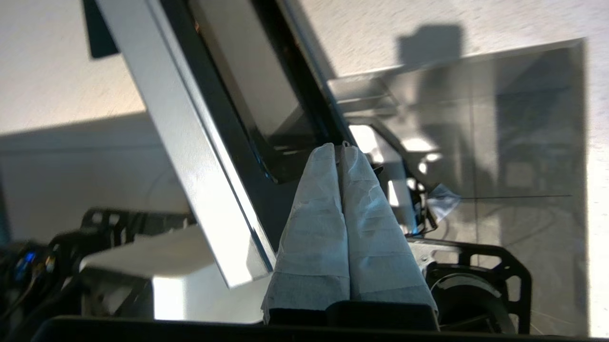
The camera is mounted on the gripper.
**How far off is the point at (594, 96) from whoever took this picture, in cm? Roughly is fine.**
30 cm

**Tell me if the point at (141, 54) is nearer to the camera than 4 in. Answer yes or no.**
no

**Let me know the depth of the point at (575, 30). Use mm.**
301 mm

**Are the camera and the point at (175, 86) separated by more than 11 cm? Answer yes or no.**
yes

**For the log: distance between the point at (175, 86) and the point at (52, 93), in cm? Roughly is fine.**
57 cm

